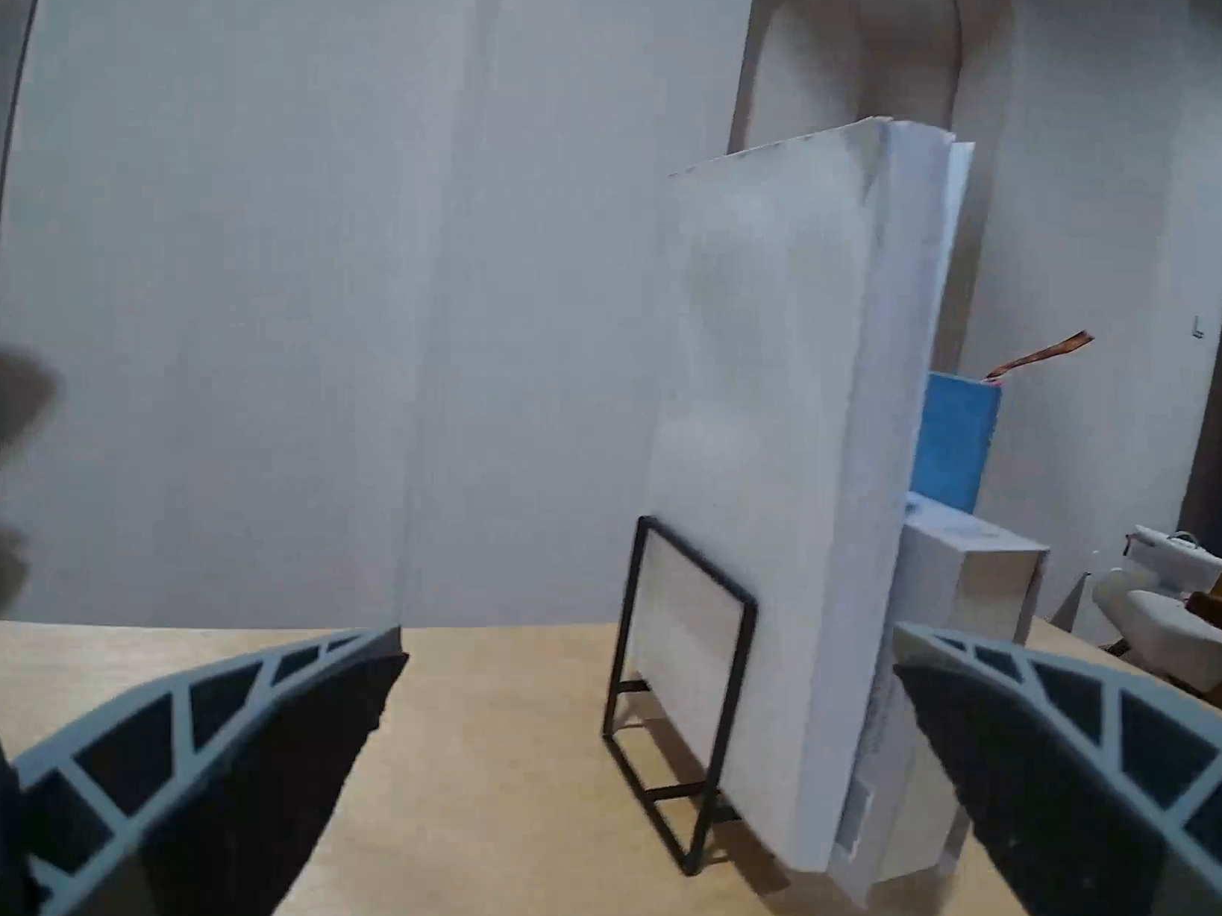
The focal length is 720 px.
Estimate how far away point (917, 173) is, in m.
0.231
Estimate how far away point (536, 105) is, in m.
1.262
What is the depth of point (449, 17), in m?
1.327
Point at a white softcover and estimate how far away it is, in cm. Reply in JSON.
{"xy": [806, 248], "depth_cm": 26.7}
